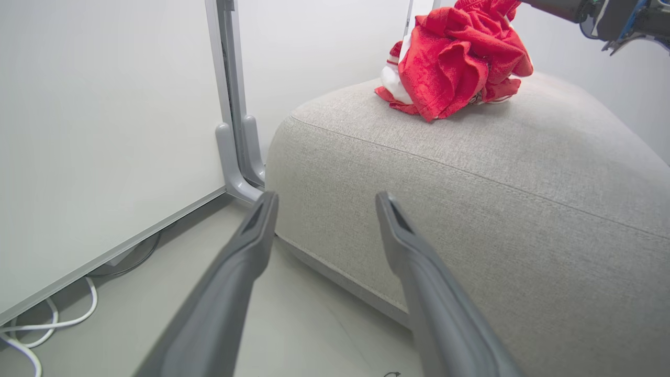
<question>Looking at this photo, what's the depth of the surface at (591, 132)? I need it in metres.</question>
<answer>Maybe 0.321m.</answer>
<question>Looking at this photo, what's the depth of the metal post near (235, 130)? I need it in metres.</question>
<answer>Maybe 0.645m.</answer>
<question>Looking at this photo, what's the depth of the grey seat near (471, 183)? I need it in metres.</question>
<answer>Maybe 0.267m.</answer>
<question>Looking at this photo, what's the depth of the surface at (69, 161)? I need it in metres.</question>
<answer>Maybe 0.372m.</answer>
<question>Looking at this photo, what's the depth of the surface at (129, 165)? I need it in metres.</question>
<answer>Maybe 0.450m.</answer>
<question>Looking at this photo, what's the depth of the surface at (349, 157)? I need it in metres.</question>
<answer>Maybe 0.332m.</answer>
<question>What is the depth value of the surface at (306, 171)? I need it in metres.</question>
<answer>Somewhere near 0.372m.</answer>
